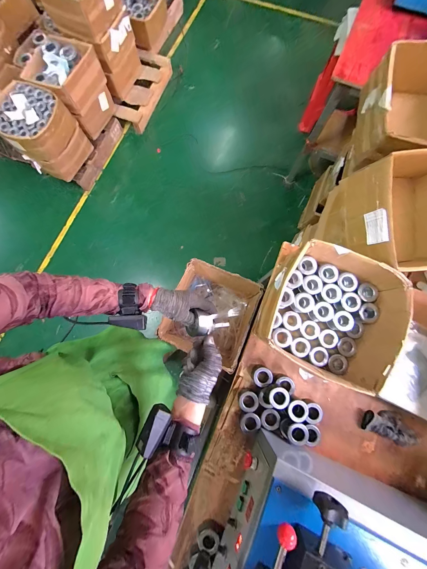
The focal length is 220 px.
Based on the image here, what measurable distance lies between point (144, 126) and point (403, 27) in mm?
1483

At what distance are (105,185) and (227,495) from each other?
5.906ft

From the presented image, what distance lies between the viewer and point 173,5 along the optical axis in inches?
63.95

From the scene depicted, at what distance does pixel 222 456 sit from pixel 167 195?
1.47 metres

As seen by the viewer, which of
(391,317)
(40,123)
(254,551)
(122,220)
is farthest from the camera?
(122,220)

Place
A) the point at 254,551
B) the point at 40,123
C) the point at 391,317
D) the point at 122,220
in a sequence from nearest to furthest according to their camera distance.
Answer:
1. the point at 254,551
2. the point at 391,317
3. the point at 40,123
4. the point at 122,220

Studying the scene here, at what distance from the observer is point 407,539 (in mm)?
473

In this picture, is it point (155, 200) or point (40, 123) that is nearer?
point (40, 123)

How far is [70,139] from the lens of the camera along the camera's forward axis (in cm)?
126.3

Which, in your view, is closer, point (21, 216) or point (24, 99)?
point (24, 99)

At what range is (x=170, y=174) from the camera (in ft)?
5.07

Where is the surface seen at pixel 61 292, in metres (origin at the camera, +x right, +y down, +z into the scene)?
(-0.259, 0.012, 0.359)

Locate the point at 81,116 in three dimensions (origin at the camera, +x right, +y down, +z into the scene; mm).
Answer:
(-811, -1029, 1267)

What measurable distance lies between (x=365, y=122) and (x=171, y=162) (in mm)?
1217

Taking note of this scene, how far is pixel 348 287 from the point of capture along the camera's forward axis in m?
0.70

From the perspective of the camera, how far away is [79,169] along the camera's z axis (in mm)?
1371

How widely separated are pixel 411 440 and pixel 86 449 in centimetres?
88.2

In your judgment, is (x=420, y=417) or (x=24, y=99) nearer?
(x=420, y=417)

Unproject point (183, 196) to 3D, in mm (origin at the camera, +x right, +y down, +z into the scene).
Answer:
(-219, -629, 1506)

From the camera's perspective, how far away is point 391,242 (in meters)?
0.60

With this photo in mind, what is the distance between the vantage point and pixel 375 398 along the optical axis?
73.0cm

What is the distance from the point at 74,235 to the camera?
1426 mm

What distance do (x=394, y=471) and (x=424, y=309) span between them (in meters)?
0.51
